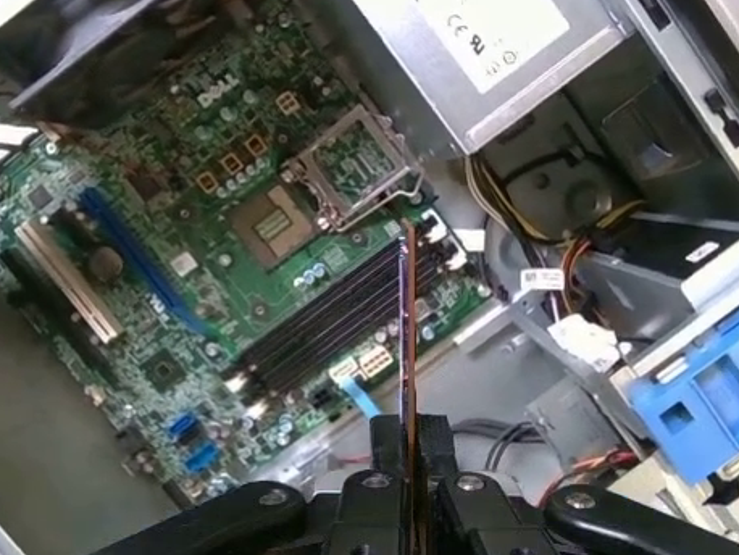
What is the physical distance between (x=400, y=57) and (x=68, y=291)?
0.25 meters

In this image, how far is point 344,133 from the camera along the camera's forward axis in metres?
0.38

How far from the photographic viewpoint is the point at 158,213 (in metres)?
0.38

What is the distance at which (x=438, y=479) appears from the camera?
0.413 ft

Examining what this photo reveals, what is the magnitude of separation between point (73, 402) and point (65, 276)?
76 mm

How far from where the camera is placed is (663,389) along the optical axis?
25.4 centimetres

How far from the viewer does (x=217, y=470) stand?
409mm

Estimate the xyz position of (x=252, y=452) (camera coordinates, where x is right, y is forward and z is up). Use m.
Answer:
(-0.074, 0.409, -0.111)

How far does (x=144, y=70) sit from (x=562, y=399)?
284 millimetres

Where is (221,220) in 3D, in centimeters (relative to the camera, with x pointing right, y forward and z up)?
(-9.0, 38.5, 3.5)

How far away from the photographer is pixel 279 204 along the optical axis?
0.38 meters

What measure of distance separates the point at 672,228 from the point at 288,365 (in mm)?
228

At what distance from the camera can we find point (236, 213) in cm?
38.4

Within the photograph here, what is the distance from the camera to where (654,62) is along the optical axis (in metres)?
0.24

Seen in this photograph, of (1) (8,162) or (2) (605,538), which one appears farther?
(1) (8,162)

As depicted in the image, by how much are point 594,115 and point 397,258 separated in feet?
0.47

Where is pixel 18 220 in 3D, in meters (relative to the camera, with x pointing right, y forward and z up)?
(-0.214, 0.380, 0.035)

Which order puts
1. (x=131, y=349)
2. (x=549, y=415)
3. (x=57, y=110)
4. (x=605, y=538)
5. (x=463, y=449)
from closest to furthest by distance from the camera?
(x=605, y=538) < (x=57, y=110) < (x=549, y=415) < (x=131, y=349) < (x=463, y=449)

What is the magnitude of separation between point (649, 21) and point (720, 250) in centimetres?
9.6

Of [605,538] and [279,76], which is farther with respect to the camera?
[279,76]

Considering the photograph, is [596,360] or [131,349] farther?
[131,349]

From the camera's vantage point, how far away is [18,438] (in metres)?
0.32

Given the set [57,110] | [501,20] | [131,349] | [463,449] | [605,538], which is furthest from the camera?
[463,449]
